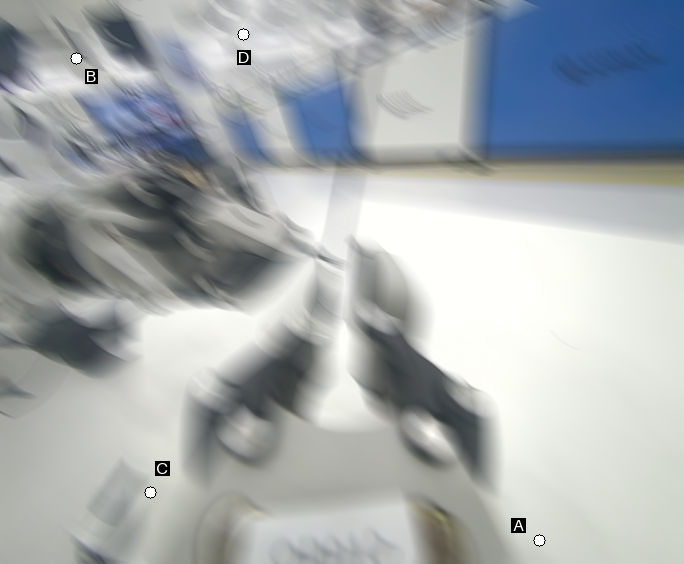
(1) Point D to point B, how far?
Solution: That's roughly 2.65 m.
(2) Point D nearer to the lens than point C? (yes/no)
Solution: no
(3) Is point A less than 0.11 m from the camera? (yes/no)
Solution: no
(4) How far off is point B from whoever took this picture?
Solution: It's 3.52 m away.
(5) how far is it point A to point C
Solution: That's roughly 0.29 m.
